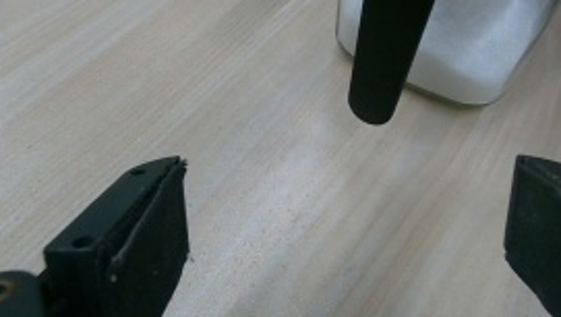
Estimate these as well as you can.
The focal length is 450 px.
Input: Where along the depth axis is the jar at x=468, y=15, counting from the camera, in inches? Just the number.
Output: 5.3
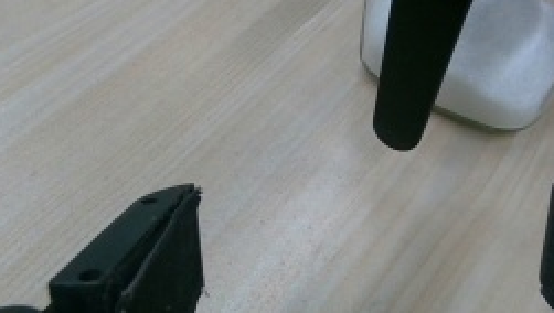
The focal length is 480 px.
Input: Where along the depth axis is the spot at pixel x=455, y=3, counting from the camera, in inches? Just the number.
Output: 4.2
